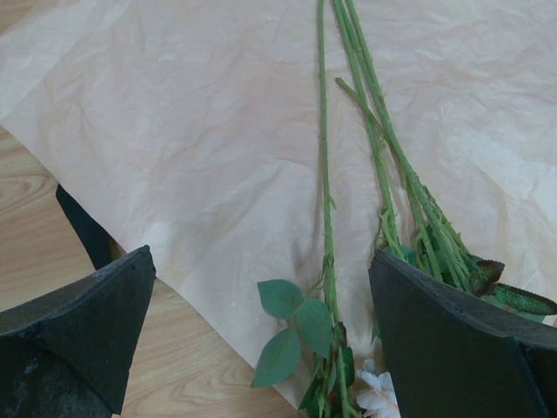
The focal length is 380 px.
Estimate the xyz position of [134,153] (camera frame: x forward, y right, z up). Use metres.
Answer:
(0.310, -0.121, 0.046)

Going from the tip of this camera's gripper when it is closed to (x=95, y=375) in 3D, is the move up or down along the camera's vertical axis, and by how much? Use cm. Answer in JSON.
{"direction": "down", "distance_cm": 2.4}

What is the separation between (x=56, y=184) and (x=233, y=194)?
0.512 ft

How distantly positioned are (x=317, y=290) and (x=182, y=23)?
0.269 metres

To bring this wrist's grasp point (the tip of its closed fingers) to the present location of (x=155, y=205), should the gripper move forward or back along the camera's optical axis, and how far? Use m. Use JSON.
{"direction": "forward", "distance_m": 0.145}

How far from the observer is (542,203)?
0.340 meters

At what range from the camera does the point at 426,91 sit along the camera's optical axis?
0.352m

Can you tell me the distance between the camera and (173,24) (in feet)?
1.130

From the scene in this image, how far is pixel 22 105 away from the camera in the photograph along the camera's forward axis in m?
0.325

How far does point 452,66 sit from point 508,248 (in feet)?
0.573

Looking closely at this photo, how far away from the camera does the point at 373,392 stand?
0.271 metres

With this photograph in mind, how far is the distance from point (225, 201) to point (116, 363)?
205 mm

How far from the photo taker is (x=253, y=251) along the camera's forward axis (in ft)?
1.030

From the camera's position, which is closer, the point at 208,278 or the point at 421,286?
the point at 421,286

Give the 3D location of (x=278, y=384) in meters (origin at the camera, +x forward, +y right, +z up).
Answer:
(0.300, 0.000, -0.141)

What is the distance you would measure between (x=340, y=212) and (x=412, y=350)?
0.223 m

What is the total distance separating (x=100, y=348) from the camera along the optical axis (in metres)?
0.097

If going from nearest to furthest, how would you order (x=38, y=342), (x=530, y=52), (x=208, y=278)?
1. (x=38, y=342)
2. (x=208, y=278)
3. (x=530, y=52)

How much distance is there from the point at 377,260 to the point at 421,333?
4.2 centimetres

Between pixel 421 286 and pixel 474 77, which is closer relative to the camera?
pixel 421 286

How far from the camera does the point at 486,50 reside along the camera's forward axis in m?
0.364

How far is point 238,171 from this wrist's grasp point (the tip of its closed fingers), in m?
0.176

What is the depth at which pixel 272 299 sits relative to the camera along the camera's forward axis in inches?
12.22

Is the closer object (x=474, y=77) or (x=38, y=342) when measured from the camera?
(x=38, y=342)

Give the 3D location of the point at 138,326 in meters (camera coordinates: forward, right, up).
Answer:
(0.129, -0.049, -0.041)

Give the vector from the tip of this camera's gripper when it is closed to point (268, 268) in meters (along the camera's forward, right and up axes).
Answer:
(0.165, -0.002, -0.031)

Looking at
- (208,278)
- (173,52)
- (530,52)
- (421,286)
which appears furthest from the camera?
(530,52)
